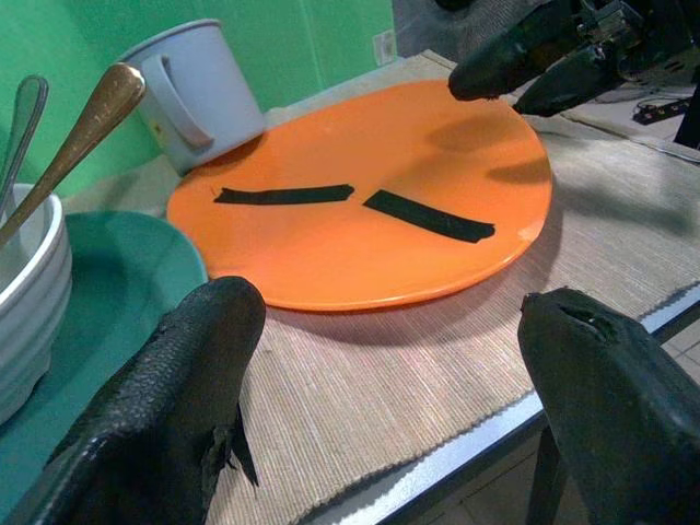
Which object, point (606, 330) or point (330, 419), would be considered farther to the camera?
point (330, 419)

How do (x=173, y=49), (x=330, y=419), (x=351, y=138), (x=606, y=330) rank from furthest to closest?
(x=351, y=138) > (x=173, y=49) > (x=330, y=419) > (x=606, y=330)

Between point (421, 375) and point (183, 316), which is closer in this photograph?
point (183, 316)

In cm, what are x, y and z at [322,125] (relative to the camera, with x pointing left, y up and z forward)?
(2.4, 10.8, 34.3)

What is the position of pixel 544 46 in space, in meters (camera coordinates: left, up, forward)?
(-0.087, 0.099, 0.198)

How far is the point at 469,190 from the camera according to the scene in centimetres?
24.3

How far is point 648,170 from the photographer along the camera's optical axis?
9.44 inches

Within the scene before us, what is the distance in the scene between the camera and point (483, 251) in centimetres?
20.1

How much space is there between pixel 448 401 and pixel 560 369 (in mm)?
90

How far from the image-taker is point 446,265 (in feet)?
0.660

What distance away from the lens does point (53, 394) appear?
0.640ft

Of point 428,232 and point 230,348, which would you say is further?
point 428,232

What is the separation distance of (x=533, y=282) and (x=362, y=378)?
0.088 metres

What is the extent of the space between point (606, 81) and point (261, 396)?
0.714ft

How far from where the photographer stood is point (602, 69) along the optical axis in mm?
207

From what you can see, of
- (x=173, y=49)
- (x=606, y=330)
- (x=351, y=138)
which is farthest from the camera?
(x=351, y=138)

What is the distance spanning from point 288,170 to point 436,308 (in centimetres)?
16.3

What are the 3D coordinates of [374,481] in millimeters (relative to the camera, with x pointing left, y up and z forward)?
(-8, -76, 154)

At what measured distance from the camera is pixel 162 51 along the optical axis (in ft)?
0.884

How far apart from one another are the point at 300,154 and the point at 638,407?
28.8 centimetres

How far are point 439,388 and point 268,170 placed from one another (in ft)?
0.672

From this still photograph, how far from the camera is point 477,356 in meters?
0.178

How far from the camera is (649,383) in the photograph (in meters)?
0.062
